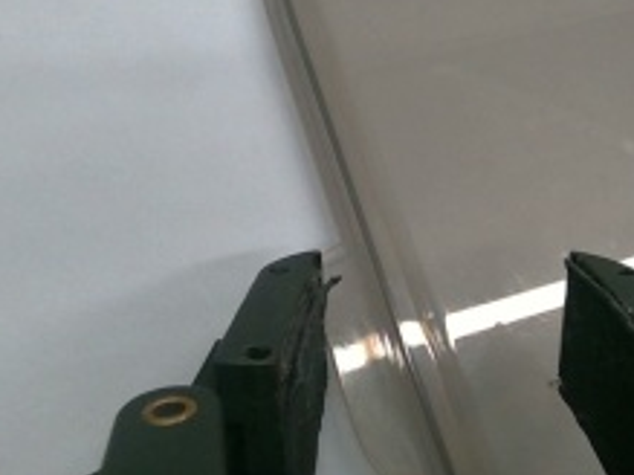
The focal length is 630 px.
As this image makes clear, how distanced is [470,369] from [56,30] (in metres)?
0.108

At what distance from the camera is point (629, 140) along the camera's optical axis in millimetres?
145

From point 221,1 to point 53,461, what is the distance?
0.338 feet

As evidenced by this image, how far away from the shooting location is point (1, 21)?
0.137 metres

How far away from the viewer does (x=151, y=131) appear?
12.9 centimetres

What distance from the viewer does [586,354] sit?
0.083 m

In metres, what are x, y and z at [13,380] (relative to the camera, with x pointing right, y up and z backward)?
(-0.048, -0.023, -0.103)

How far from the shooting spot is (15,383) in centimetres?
10.3

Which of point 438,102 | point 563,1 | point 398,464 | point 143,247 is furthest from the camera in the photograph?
point 563,1

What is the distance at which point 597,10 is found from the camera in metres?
0.168

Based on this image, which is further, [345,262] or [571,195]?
[571,195]

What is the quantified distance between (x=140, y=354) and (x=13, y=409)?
0.020 m

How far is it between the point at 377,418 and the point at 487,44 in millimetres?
102

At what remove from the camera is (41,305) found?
0.109 metres

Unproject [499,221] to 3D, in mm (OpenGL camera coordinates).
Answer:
(36, 3, -120)

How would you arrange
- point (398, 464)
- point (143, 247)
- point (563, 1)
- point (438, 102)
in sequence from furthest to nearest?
point (563, 1)
point (438, 102)
point (143, 247)
point (398, 464)

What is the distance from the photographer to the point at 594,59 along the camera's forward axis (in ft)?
0.521

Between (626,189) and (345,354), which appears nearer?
(345,354)

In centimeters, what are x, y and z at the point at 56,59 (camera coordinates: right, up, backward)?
(-5.2, 3.6, -13.4)

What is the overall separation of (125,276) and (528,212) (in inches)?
3.05

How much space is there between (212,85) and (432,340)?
72 millimetres

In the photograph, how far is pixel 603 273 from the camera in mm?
84
